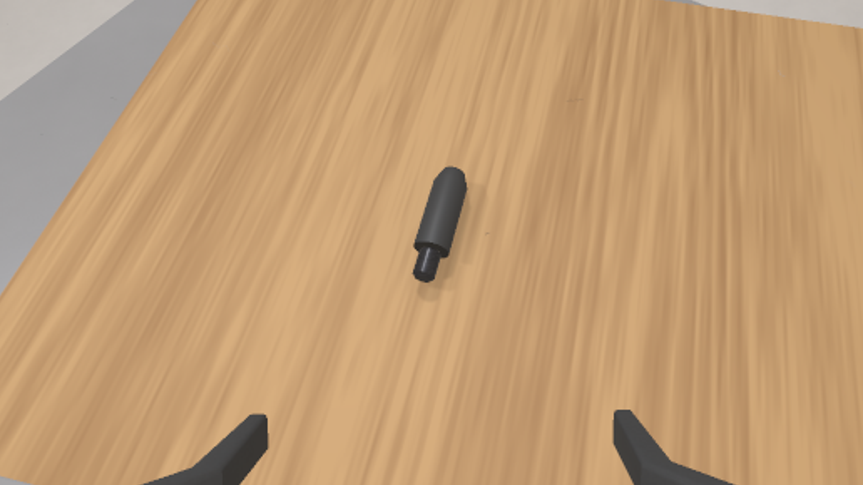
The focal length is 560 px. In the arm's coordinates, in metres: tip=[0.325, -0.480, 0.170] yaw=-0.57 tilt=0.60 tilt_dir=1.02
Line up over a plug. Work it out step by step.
Plug: at (439, 223)
Where the gripper would land if lowered vertically: (460, 465)
Offset right in the picture ≈ -0.009 m
Offset up in the picture ≈ 0.096 m
Picture right, in the arm's axes = (cos(yaw), sin(yaw)) = (cos(-0.57), sin(-0.57)) = (0.842, -0.540)
Picture up, in the arm's axes = (-sin(yaw), cos(yaw)) = (0.540, 0.842)
Move = offset right · picture right + offset up · picture up = -0.009 · (0.842, -0.540) + 0.096 · (0.540, 0.842) = (0.044, 0.086) m
Goal = tip + move = (0.325, -0.480) + (0.044, 0.086) = (0.369, -0.394) m
Length of the move = √(0.044² + 0.086²) = 0.097 m
Lined up before the move (within 0.02 m)? 0.097 ≥ 0.02, so no
